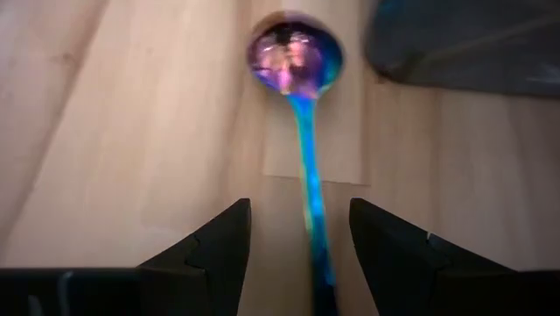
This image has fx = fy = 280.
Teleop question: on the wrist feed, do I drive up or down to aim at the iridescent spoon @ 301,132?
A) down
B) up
B
